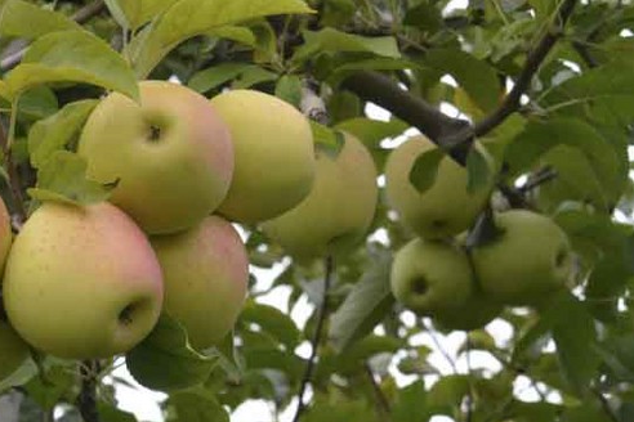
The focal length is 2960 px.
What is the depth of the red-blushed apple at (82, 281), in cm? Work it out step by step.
Edges: (2, 281), (164, 281)
True size ≈ 7.2 cm
Apparent size = 164 − 2 = 162 px
Depth = focal length × true size / apparent size = 2960 × 7.2 / 162 = 131.6 cm
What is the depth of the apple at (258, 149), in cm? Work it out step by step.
Edges: (252, 89), (252, 225)
True size ≈ 6.5 cm
Apparent size = 225 − 89 = 136 px
Depth = focal length × true size / apparent size = 2960 × 6.5 / 136 = 141.5 cm
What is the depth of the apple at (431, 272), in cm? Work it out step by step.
Edges: (389, 276), (473, 276)
True size ≈ 5.6 cm
Apparent size = 473 − 389 = 84 px
Depth = focal length × true size / apparent size = 2960 × 5.6 / 84 = 197.3 cm
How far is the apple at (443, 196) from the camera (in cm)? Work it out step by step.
Edges: (387, 157), (473, 223)
True size ≈ 7.0 cm
Apparent size = √((473 − 387)² + (223 − 157)²) = 108 px
Depth = focal length × true size / apparent size = 2960 × 7.0 / 108 = 191.9 cm
